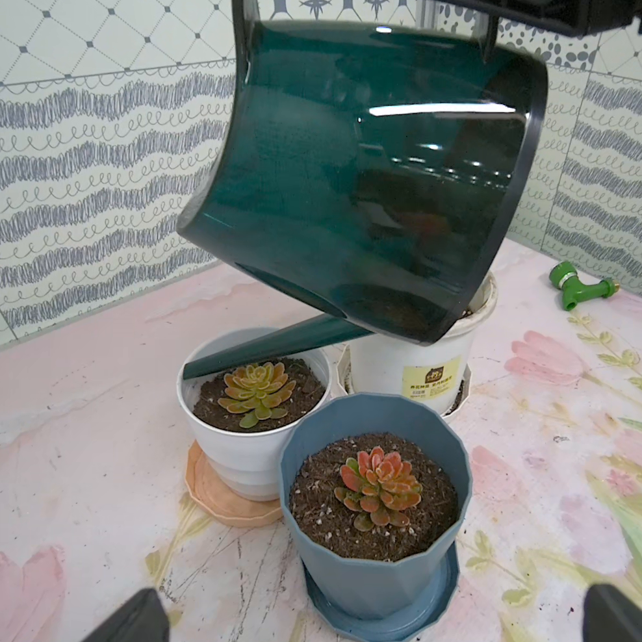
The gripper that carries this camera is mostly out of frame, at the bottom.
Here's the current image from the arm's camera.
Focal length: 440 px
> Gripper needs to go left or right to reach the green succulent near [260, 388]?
Left
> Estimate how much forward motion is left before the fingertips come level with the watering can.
Roughly 0.156 m
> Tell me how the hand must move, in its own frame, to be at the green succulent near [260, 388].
Left 0.097 m, down 0.097 m, forward 0.259 m
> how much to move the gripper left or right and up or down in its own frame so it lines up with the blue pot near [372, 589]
Left 0.002 m, down 0.162 m
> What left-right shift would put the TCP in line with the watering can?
Left 0.007 m
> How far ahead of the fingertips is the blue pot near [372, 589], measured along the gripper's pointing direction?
Roughly 0.129 m
